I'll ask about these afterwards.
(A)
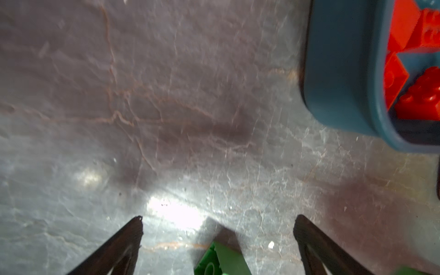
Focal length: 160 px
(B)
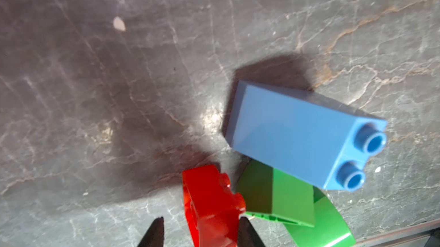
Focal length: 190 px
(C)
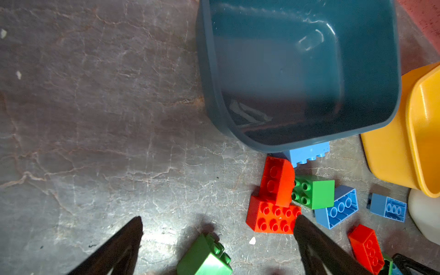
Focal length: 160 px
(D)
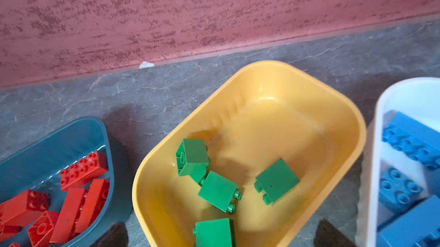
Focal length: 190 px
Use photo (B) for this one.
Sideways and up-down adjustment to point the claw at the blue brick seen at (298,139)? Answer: About 0.043 m to the right and 0.043 m up.
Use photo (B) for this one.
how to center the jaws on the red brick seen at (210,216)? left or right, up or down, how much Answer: Move 0.005 m to the right and 0.014 m up to align with the red brick seen at (210,216).
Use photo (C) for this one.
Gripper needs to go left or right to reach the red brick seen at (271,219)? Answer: Confirmed: right.
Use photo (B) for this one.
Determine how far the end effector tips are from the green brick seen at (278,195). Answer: roughly 0.043 m
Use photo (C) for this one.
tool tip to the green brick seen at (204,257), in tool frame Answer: Travel 0.011 m to the left, 0.066 m down and 0.018 m forward.
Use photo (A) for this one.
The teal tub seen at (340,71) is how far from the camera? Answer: 0.101 m from the camera.
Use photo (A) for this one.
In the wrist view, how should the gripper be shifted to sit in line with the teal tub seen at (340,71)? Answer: 0.082 m to the right and 0.078 m up, then it's aligned.
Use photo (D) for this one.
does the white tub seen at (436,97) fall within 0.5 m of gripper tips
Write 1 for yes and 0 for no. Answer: 1
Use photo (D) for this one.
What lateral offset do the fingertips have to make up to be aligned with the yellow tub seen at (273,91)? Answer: Approximately 0.086 m to the right.
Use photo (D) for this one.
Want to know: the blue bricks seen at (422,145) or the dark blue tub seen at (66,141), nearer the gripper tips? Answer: The blue bricks is nearer.
